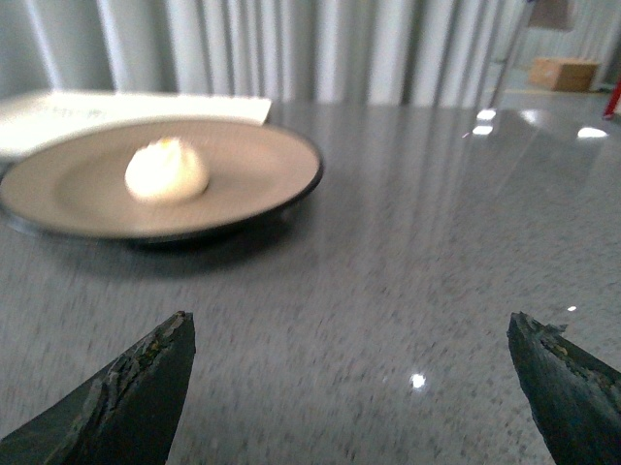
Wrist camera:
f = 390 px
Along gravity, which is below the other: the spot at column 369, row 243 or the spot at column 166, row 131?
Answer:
The spot at column 369, row 243
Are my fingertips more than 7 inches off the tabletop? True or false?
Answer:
False
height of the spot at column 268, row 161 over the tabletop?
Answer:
About 1.3 inches
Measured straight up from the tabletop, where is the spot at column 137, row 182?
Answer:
About 1.6 inches
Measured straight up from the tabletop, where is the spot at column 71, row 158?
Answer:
About 1.6 inches
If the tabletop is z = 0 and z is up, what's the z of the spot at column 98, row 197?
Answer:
About 0.9 inches
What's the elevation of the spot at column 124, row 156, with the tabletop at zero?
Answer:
About 1.3 inches
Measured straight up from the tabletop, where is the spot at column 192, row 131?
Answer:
About 1.6 inches
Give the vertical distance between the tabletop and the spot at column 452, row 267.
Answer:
About 0.0 inches
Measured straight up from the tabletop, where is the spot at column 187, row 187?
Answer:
About 1.4 inches
